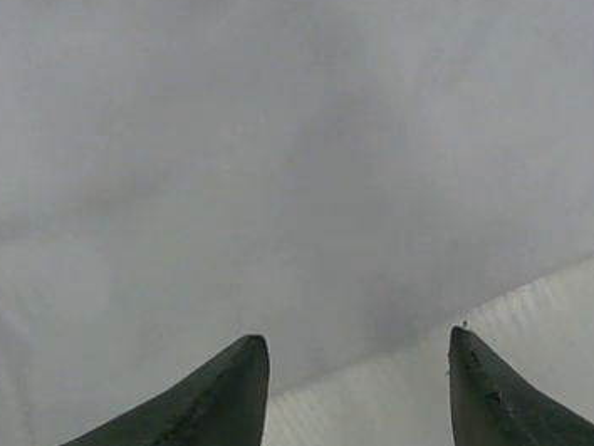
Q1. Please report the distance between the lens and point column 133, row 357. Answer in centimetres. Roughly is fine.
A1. Point column 133, row 357 sits 23 centimetres from the camera.

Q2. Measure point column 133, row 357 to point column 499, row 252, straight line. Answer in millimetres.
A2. Going straight from point column 133, row 357 to point column 499, row 252 covers 126 millimetres.

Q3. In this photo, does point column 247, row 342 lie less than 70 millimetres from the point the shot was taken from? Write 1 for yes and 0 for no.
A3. 0

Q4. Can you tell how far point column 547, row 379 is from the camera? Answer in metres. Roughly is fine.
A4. In camera coordinates, point column 547, row 379 has a depth of 0.21 metres.

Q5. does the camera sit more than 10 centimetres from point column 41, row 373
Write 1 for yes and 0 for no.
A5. 1

